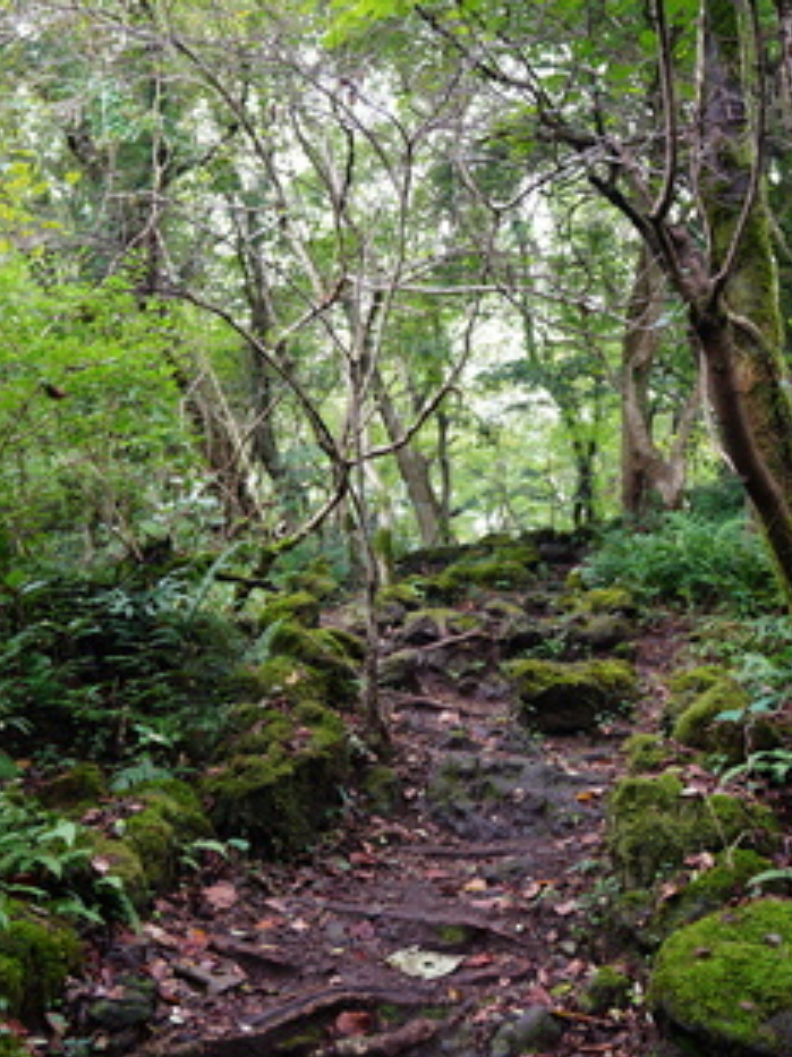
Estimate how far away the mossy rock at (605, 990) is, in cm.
339.6
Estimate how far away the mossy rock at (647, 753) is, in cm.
521.1
